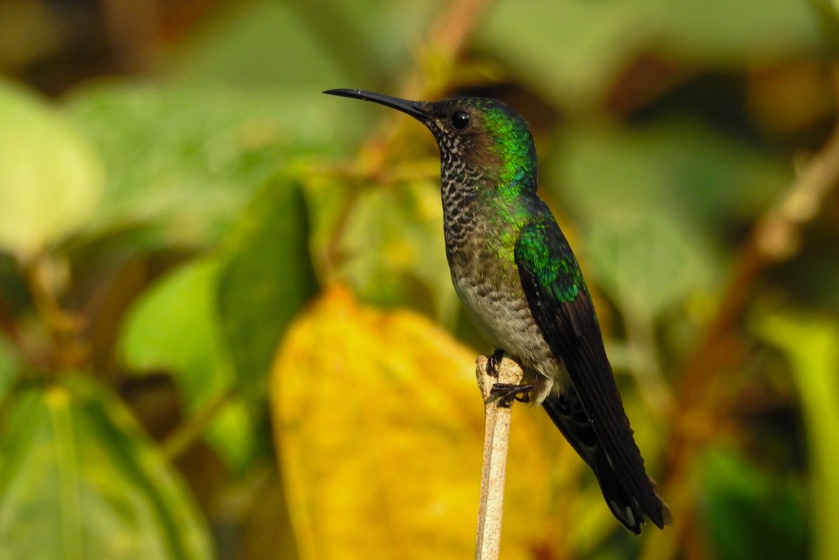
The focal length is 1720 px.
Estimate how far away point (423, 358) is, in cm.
38.8
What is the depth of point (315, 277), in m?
0.414
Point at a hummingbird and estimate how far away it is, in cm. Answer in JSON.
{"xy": [528, 290], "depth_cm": 33.0}
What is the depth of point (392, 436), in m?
0.390
